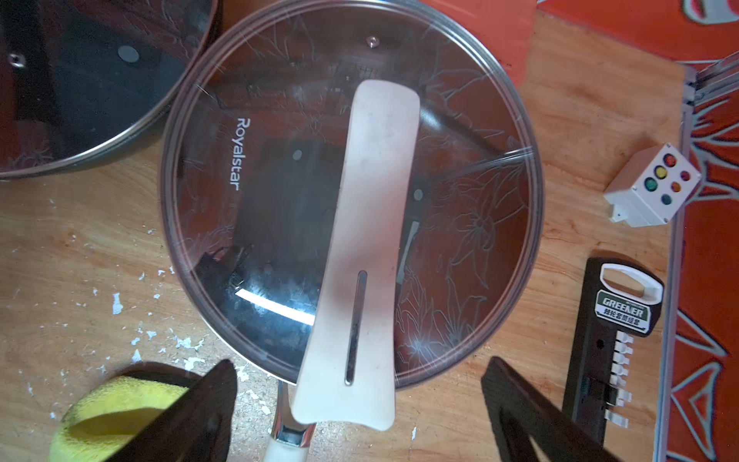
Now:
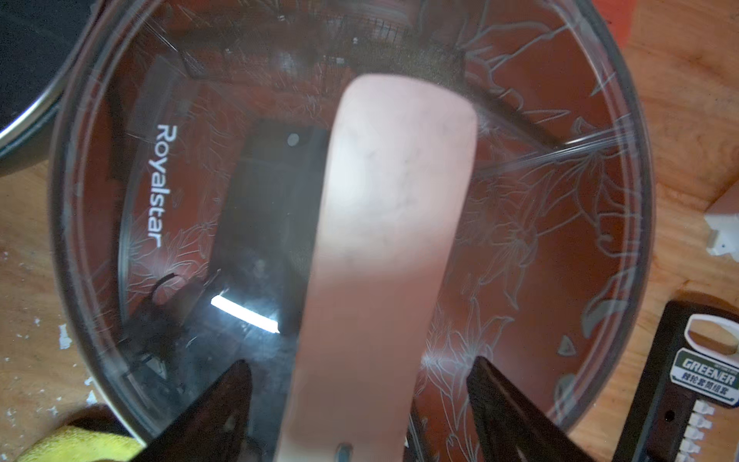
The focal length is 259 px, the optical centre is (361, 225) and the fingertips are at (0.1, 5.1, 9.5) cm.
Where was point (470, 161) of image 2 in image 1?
[419, 122]
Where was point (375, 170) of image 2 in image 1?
[373, 120]
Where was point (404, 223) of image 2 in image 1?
[389, 145]
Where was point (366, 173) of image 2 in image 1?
[369, 122]
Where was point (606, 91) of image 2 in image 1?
[515, 114]
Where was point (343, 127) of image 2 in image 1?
[358, 102]
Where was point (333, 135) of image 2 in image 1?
[351, 111]
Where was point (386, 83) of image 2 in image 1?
[376, 87]
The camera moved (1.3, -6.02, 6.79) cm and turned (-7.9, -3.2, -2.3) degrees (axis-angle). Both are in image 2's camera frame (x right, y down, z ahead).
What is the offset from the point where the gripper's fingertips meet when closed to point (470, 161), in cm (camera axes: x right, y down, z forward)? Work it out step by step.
Match in image 1: (419, 122)
Lens distortion: small, but non-square pixels can throw off triangulation
Depth by eye ~ 7.6 cm
Right of the camera = (x - centre x) * depth / focal length = (470 - 361) * 7.6 / 259 = 3.2 cm
Down from the camera = (y - centre y) * depth / focal length = (161 - 225) * 7.6 / 259 = -1.9 cm
From the fingertips = (right, down, depth) - fingertips = (3.2, -1.9, 7.6) - (0.1, 5.1, 9.5) = (3.1, -7.0, -1.9) cm
Is that point where the fingertips would close? no
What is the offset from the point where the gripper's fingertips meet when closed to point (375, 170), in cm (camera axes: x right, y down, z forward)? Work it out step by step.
Match in image 1: (373, 120)
Lens distortion: small, but non-square pixels can throw off triangulation
Depth by eye ~ 7.6 cm
Right of the camera = (x - centre x) * depth / focal length = (375 - 361) * 7.6 / 259 = 0.4 cm
Down from the camera = (y - centre y) * depth / focal length = (170 - 225) * 7.6 / 259 = -1.6 cm
From the fingertips = (right, down, depth) - fingertips = (0.4, -1.6, 7.6) - (0.1, 5.1, 9.5) = (0.3, -6.7, -1.9) cm
Is that point where the fingertips would close? no
